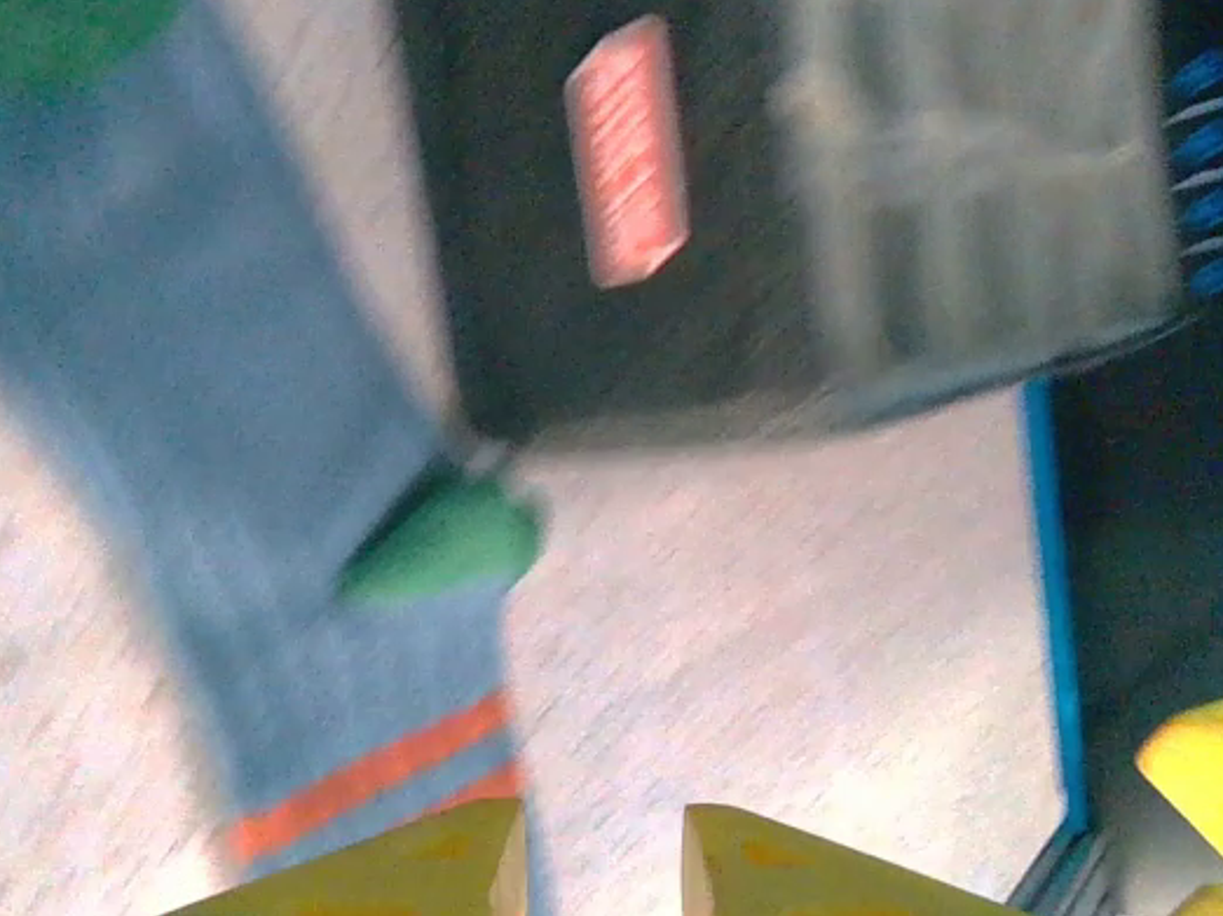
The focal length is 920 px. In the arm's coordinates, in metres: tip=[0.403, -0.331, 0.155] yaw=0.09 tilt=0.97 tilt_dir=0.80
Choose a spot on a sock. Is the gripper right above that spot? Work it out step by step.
Sock: pixel (287, 495)
Where the gripper would land: (120, 726)
Error right in the image: about 0.029 m
Error up in the image: about 0.049 m
Image right, in the arm's axes = (cos(yaw), sin(yaw)) = (cos(0.09), sin(0.09)) = (0.996, 0.090)
Image up, in the arm's axes = (-sin(yaw), cos(yaw)) = (-0.090, 0.996)
Move = error right * image right + error up * image up = 0.029 * (0.996, 0.090) + 0.049 * (-0.090, 0.996) = (0.024, 0.051) m
New position = tip + move = (0.403, -0.331) + (0.024, 0.051) = (0.427, -0.280) m
Length of the move = sqrt(0.024^2 + 0.051^2) = 0.056 m
Lined up (within 0.02 m)? 0.056 >= 0.02, so no
